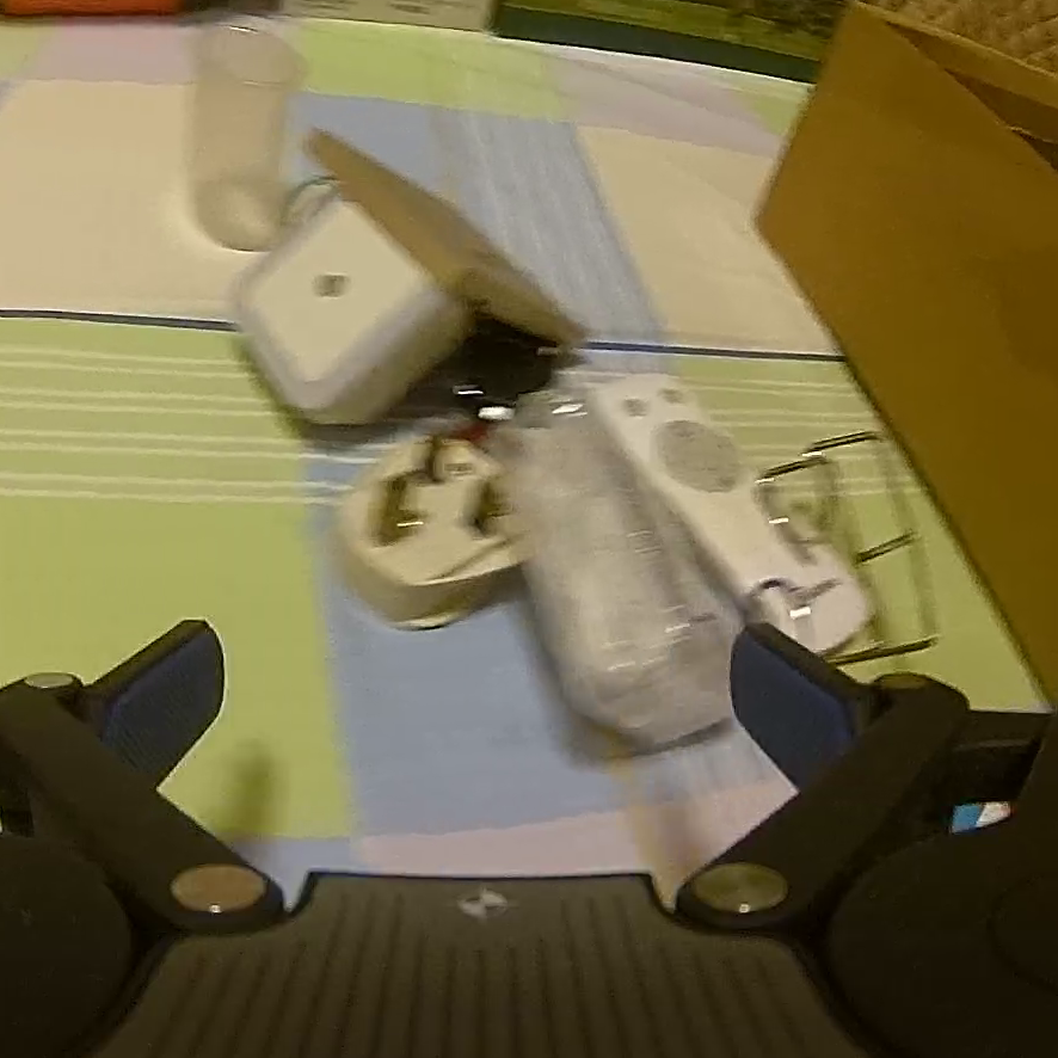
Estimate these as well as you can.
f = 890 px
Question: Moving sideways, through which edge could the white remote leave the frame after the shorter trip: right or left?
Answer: Right.

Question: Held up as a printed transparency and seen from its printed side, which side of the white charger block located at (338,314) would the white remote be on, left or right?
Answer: Right.

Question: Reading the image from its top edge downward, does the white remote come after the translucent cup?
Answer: Yes.

